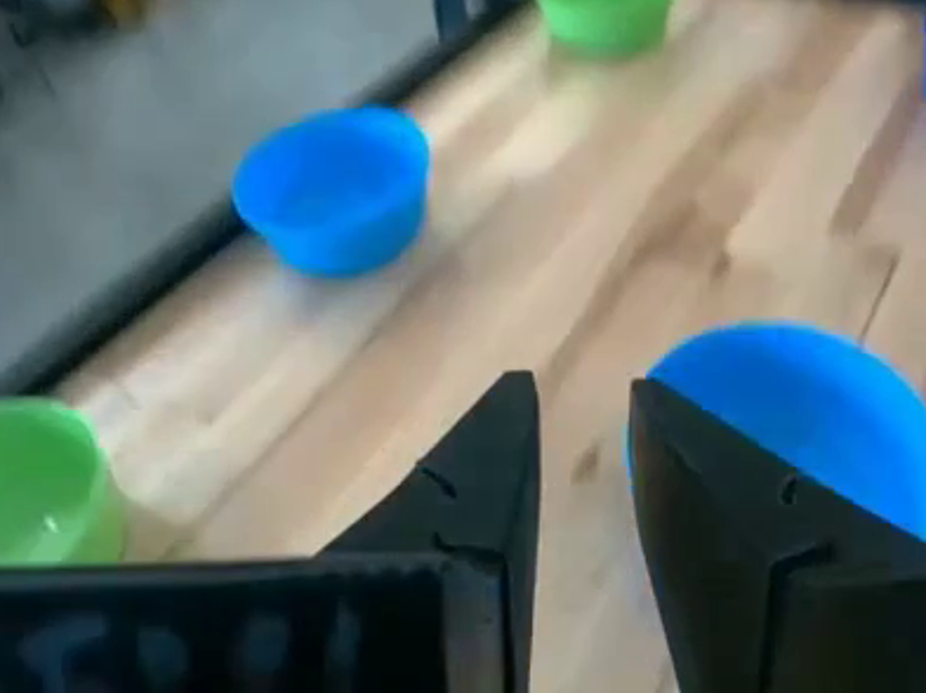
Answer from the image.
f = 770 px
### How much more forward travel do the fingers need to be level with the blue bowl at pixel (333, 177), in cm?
40.9 cm ahead.

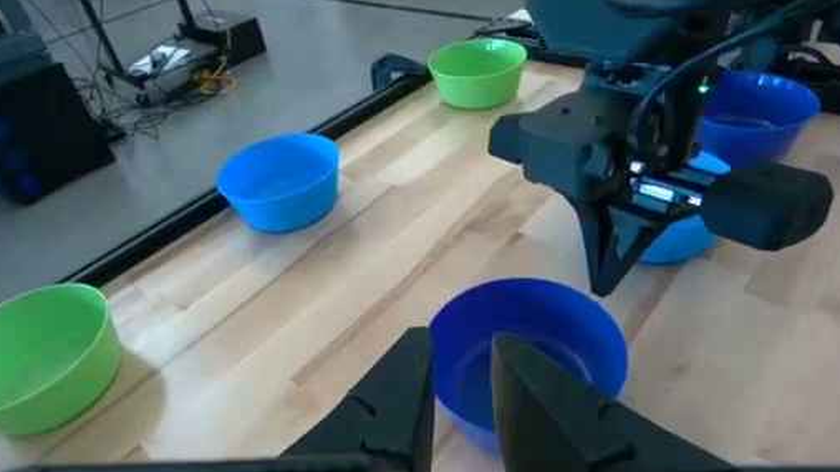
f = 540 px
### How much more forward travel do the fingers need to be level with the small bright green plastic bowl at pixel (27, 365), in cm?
26.2 cm ahead.

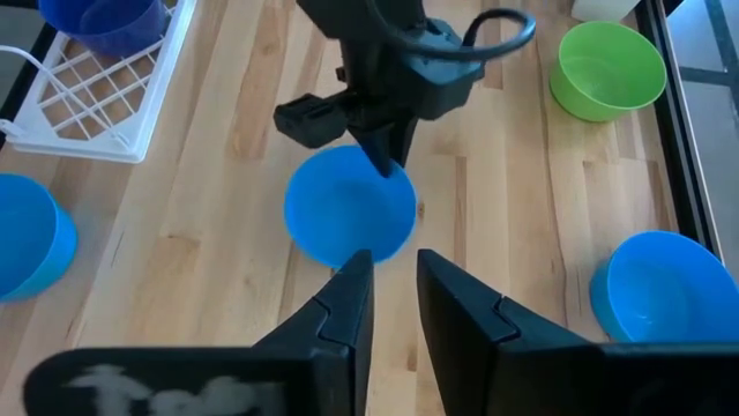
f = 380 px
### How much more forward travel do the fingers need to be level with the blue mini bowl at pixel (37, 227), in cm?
22.9 cm ahead.

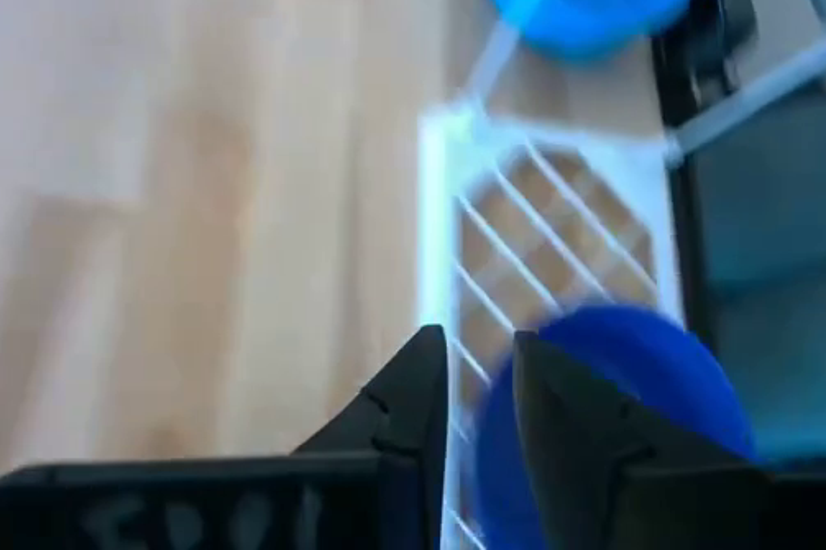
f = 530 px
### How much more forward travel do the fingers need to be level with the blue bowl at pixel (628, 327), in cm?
7.9 cm ahead.

